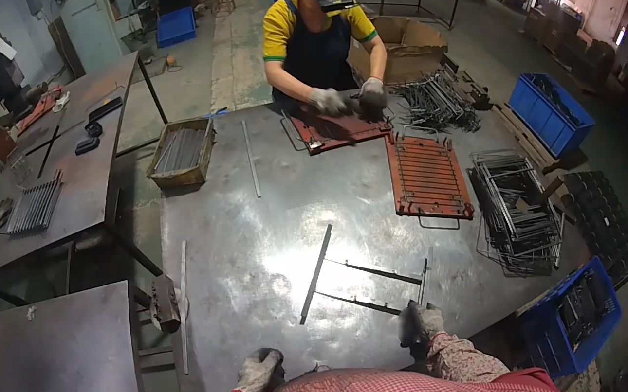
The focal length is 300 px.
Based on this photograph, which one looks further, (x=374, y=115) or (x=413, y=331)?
(x=374, y=115)

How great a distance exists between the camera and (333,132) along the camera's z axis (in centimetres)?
96.8

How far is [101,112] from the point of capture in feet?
3.217

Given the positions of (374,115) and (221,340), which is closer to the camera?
(221,340)

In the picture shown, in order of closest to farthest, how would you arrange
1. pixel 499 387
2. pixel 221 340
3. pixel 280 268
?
pixel 499 387
pixel 221 340
pixel 280 268

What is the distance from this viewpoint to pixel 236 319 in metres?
0.626

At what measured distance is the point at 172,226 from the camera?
77.7 centimetres

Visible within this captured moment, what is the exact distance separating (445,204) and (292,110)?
1.987 feet

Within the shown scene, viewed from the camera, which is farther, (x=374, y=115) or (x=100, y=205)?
(x=374, y=115)

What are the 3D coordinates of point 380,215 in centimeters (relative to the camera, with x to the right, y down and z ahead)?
(18.1, 5.1, 80.2)

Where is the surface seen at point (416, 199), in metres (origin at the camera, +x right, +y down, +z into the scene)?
(0.291, 0.005, 0.817)

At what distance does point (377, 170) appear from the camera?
2.935 ft

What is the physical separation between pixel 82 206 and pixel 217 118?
568 millimetres

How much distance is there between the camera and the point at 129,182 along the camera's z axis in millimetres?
1807

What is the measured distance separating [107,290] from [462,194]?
3.230 feet

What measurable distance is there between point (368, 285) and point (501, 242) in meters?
0.429

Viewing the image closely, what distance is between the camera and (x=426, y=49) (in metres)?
1.706

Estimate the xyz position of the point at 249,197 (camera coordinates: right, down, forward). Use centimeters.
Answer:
(-18.3, 0.3, 83.4)

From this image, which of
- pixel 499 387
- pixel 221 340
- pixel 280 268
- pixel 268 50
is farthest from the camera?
pixel 268 50

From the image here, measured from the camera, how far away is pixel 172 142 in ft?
2.981

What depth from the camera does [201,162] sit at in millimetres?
847

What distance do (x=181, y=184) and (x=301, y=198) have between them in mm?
374

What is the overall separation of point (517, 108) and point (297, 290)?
2.423 m
